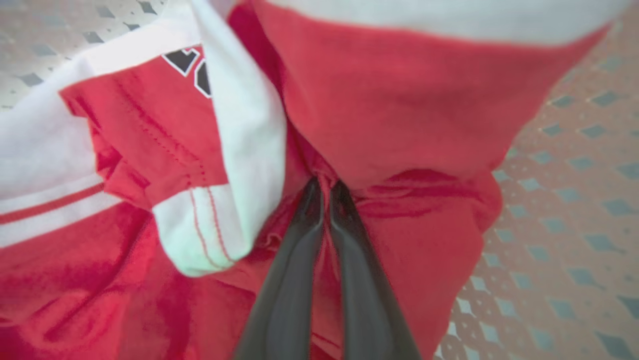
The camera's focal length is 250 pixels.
Looking at the spot at (x=590, y=177) and the spot at (x=492, y=260), the one further back is the spot at (x=492, y=260).
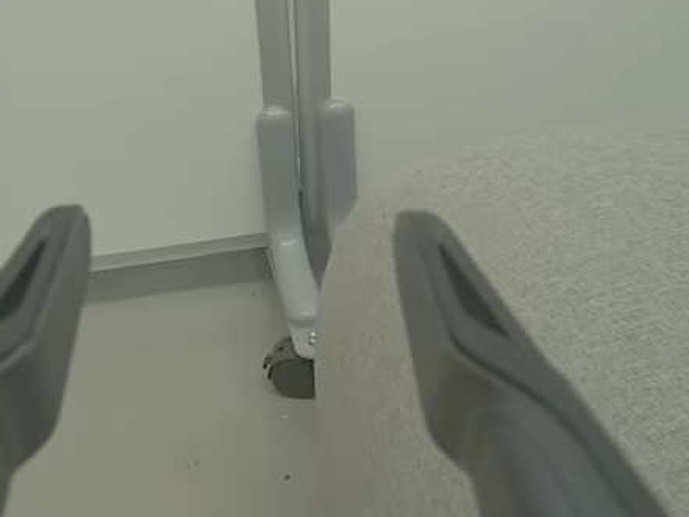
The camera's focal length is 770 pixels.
Looking at the spot at (x=563, y=514) and the spot at (x=250, y=83), the one further back is the spot at (x=250, y=83).
